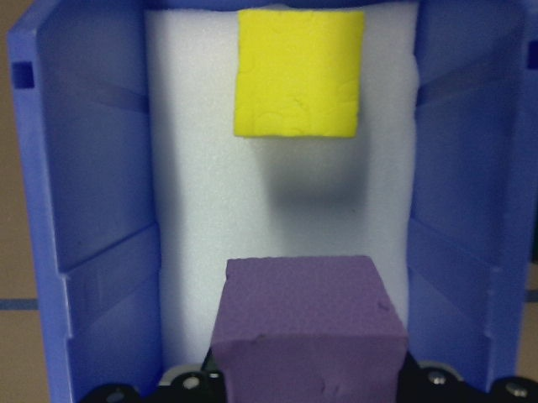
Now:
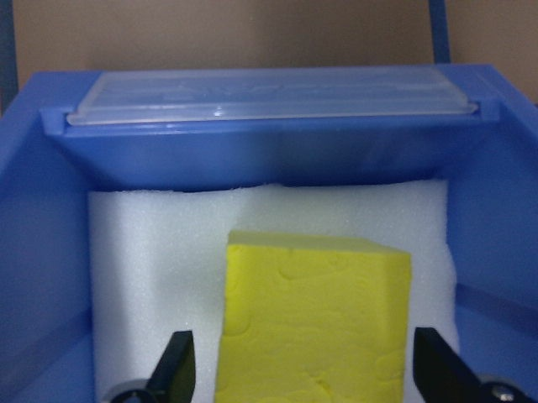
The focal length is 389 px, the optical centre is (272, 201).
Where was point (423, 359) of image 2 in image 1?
on the gripper
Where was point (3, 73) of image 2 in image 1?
out of view
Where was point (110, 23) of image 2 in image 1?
out of view
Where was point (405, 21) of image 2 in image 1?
out of view
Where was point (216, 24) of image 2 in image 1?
out of view
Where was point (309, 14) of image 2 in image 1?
out of view
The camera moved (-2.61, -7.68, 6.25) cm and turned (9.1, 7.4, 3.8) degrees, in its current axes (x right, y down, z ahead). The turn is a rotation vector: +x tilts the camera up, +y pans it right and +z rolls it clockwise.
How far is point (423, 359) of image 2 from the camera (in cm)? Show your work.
Same point in image 1: it moves with the camera, so can't triangulate
Estimated depth ≈ 13.2 cm
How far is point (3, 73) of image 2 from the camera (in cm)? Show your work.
Same point in image 1: out of view, so can't triangulate
Estimated depth ≈ 20.5 cm
